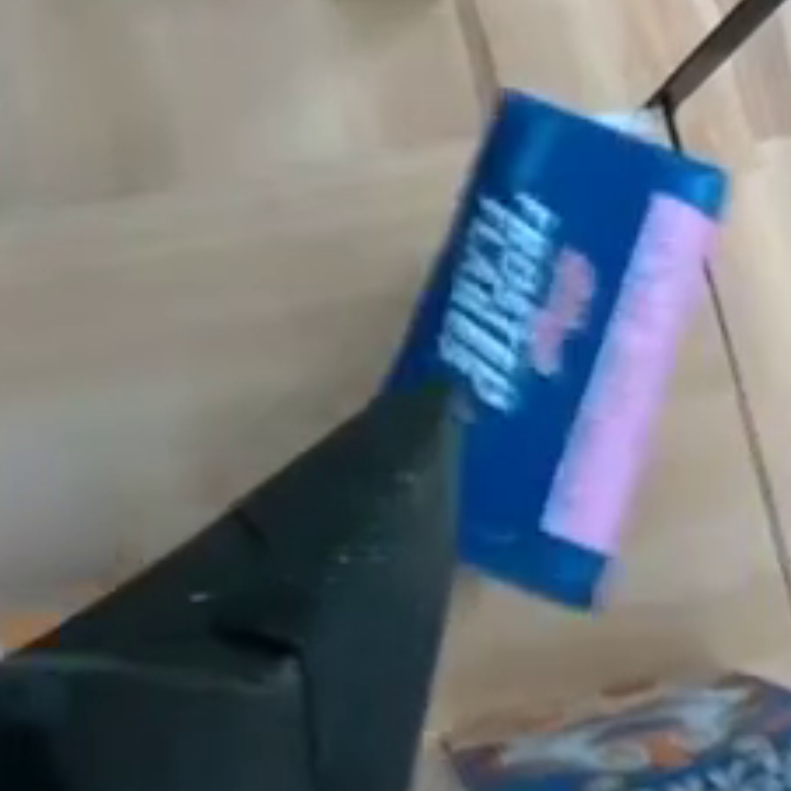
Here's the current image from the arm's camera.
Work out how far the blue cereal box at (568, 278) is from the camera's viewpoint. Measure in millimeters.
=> 175 mm.
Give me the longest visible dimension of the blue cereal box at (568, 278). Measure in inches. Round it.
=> 3 in.
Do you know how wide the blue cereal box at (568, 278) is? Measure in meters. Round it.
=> 0.04 m.
